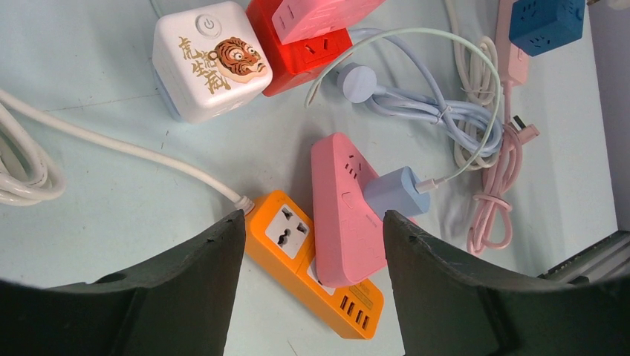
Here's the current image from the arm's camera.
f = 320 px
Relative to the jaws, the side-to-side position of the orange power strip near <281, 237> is 1.1 in to the left.
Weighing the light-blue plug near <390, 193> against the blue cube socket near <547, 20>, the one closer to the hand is the light-blue plug.
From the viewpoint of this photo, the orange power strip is 10.2 in away.
